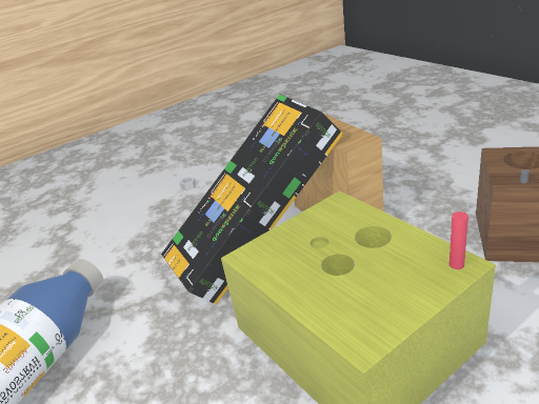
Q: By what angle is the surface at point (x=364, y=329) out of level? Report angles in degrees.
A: 0 degrees
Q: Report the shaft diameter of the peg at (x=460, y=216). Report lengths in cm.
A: 0.9 centimeters
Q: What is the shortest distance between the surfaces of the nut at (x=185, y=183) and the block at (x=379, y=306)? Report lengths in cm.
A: 21.8 centimeters
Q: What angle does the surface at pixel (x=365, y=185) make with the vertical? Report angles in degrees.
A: 0 degrees
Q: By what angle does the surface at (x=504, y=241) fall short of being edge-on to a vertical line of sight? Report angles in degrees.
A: 0 degrees
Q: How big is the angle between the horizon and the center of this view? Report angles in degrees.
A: 32 degrees
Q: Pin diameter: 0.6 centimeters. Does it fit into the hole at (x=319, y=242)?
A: yes
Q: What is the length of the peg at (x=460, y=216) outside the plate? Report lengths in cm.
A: 3.6 centimeters
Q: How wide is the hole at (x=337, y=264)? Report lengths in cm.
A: 2.1 centimeters
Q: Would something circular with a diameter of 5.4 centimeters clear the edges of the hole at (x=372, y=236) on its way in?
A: no
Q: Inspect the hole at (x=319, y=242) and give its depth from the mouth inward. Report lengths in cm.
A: 0.3 centimeters
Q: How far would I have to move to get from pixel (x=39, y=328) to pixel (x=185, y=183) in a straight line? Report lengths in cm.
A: 25.9 centimeters
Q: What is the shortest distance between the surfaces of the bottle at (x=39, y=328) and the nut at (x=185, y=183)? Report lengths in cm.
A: 17.8 centimeters
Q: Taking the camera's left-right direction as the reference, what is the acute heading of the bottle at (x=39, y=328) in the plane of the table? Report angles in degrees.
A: 68 degrees
